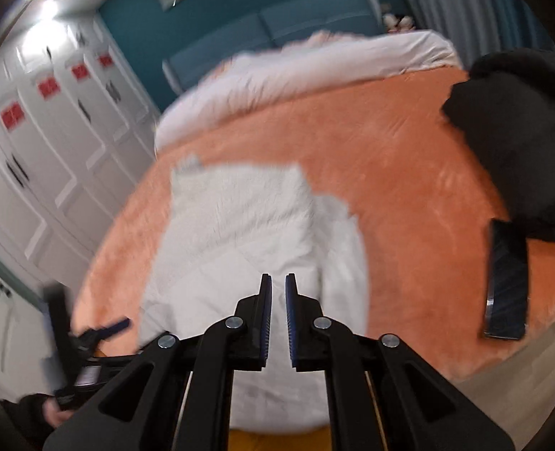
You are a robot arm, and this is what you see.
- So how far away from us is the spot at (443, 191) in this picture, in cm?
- approximately 27.7 centimeters
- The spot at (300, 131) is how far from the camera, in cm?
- approximately 58.8 centimeters
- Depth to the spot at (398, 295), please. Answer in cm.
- approximately 22.4 centimeters
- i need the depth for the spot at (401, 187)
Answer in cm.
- approximately 32.0 centimeters
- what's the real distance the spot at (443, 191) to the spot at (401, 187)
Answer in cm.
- approximately 7.4 centimeters
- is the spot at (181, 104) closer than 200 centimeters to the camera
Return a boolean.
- true
